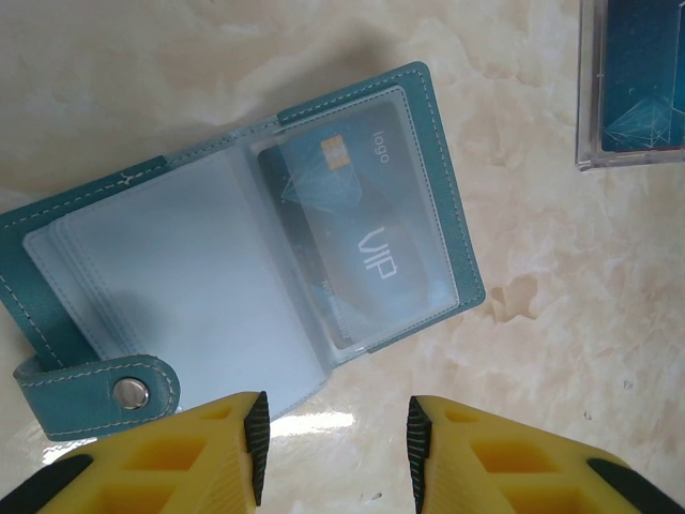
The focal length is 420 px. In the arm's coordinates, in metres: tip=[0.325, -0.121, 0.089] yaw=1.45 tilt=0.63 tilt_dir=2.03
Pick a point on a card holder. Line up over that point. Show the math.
Card holder: at (282, 248)
Spot straight below the gripper: (245, 338)
Offset right in the image ≈ 0.015 m
Offset up in the image ≈ 0.031 m
Image right, in the arm's axes = (cos(yaw), sin(yaw)) = (cos(1.45), sin(1.45)) = (0.121, 0.993)
Image up, in the arm's axes = (-sin(yaw), cos(yaw)) = (-0.993, 0.121)
Move = offset right × image right + offset up × image up = 0.015 × (0.121, 0.993) + 0.031 × (-0.993, 0.121) = (-0.029, 0.019) m
Goal = tip + move = (0.325, -0.121) + (-0.029, 0.019) = (0.296, -0.102) m
Length of the move = √((-0.029)² + 0.019²) = 0.035 m
Already lined up (within 0.02 m)? 0.035 ≥ 0.02, so no
